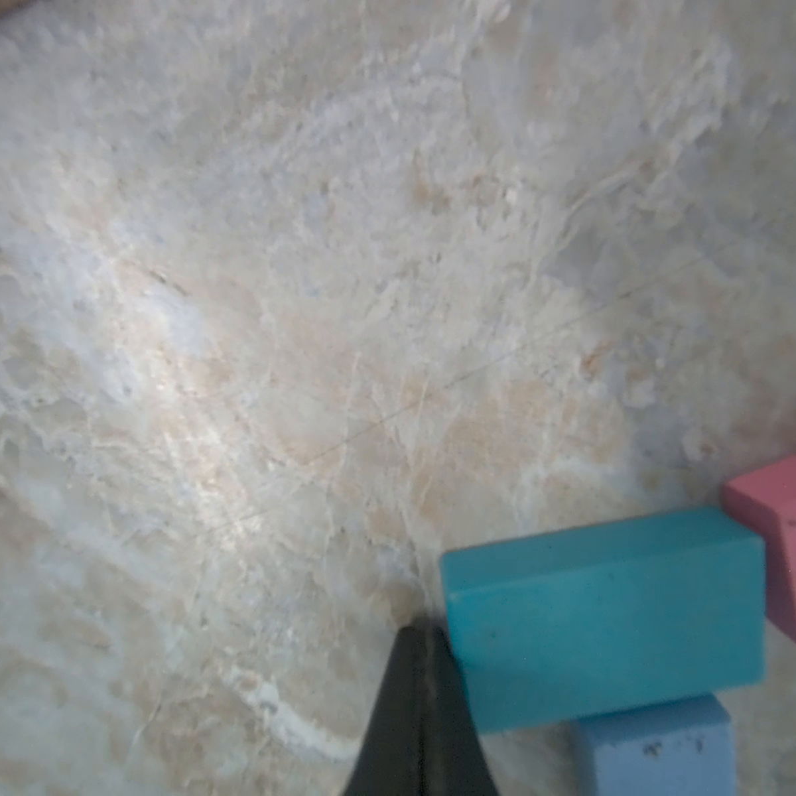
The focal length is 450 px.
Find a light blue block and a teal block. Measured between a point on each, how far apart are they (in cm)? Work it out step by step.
Light blue block: at (654, 750), depth ≈ 8.7 cm
Teal block: at (609, 617), depth ≈ 8.3 cm
Gap across the image ≈ 2.8 cm
Depth gap = 8.7 - 8.3 = 0.4 cm
Total distance = sqrt(gap across the image^2 + depth gap^2) = sqrt(2.8^2 + 0.4^2) = 2.8 cm
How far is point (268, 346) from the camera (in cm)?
8.6
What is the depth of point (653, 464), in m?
0.095
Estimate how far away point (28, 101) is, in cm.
7.7
